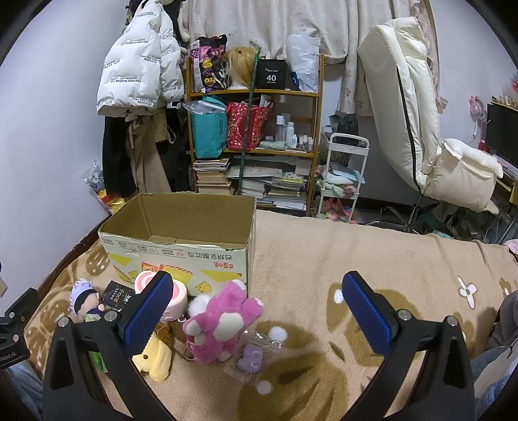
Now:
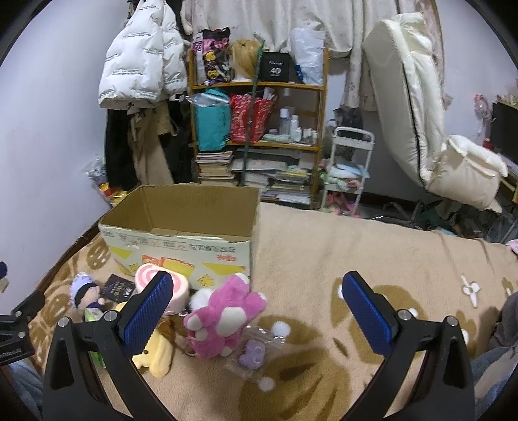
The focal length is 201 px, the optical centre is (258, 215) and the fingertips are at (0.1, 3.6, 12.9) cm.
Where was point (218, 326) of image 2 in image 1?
[217, 331]
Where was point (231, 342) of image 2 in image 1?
[230, 347]
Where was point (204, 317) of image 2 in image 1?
[203, 323]
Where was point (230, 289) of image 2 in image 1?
[228, 295]
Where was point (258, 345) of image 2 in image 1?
[255, 349]
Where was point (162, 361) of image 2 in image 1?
[162, 365]
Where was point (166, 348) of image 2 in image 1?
[165, 353]
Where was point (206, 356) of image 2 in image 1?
[205, 360]
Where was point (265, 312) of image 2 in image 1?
[262, 317]
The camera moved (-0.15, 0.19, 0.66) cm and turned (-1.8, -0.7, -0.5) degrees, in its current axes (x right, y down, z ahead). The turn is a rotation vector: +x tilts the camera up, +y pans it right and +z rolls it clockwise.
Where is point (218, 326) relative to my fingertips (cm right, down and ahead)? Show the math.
Same point in image 1: (217, 331)
Lens distortion: too large to triangulate
Depth ≈ 20.1 cm
Right of the camera ≈ -4.5 cm
Down from the camera ≈ 12.8 cm
Offset = (right, down, depth) - fingertips = (-4.5, 12.8, 20.1) - (0.1, 3.6, 12.9) = (-4.6, 9.2, 7.2) cm
Between the fingers? no
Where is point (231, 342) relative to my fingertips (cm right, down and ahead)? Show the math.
Same point in image 1: (230, 347)
Lens distortion: too large to triangulate
Depth ≈ 20.7 cm
Right of the camera ≈ -3.2 cm
Down from the camera ≈ 15.6 cm
Offset = (right, down, depth) - fingertips = (-3.2, 15.6, 20.7) - (0.1, 3.6, 12.9) = (-3.3, 12.0, 7.8) cm
Between the fingers? no
